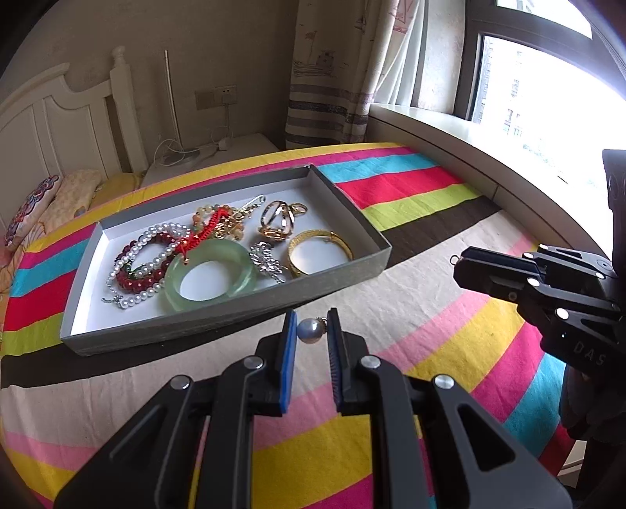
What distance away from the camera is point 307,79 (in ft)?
2.048

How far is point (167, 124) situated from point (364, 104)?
2.597 feet

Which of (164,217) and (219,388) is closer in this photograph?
(219,388)

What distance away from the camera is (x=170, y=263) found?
0.180 m

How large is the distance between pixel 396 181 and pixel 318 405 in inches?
12.55

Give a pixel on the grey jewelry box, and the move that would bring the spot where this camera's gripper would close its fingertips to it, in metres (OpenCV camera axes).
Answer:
[235, 313], offset (-0.053, 0.004, 0.028)

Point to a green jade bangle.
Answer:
(209, 274)

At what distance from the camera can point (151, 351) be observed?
14.4cm

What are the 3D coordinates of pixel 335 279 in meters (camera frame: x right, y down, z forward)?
(0.018, 0.017, 0.179)

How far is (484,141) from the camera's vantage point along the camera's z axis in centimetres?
39.0

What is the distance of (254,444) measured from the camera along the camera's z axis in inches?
4.28

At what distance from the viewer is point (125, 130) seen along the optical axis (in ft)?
2.102

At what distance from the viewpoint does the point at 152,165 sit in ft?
2.541

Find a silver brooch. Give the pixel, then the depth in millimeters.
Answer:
(268,260), 200 millimeters

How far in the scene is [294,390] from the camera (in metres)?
0.136

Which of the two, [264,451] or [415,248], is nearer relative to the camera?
[264,451]

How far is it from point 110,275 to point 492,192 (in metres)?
0.554

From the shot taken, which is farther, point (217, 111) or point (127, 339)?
point (217, 111)

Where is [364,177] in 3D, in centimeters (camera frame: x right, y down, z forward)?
(7.9, -12.0, 34.3)

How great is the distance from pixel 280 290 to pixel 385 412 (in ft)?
0.373

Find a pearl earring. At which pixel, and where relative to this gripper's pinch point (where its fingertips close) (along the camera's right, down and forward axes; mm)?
(309, 330), offset (-1, 2, -11)

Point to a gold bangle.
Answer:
(319, 253)
